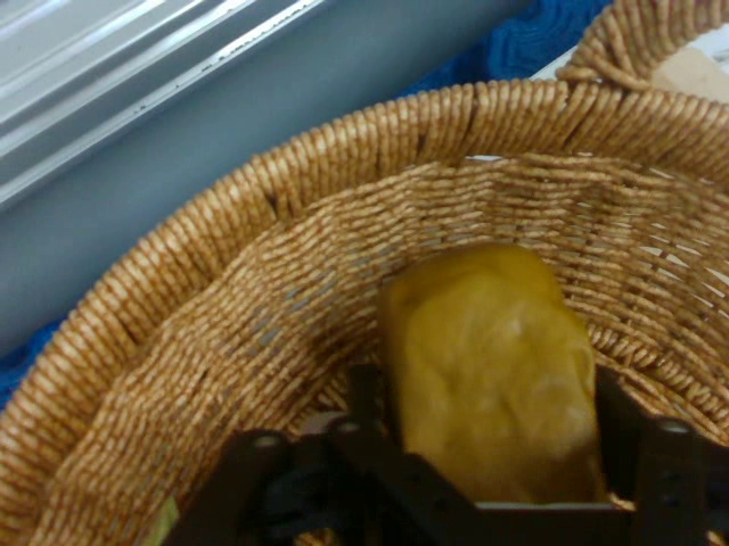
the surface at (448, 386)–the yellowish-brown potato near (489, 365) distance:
1.0 centimetres
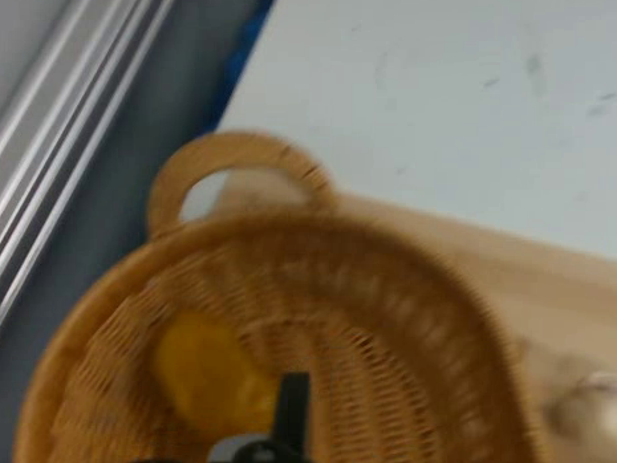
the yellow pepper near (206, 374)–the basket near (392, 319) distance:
11.0 centimetres
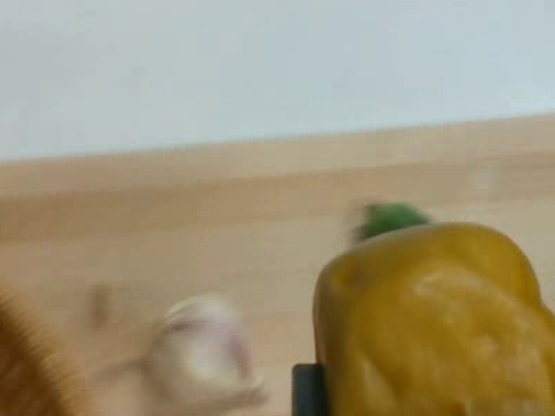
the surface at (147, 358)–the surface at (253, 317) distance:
5.3 centimetres
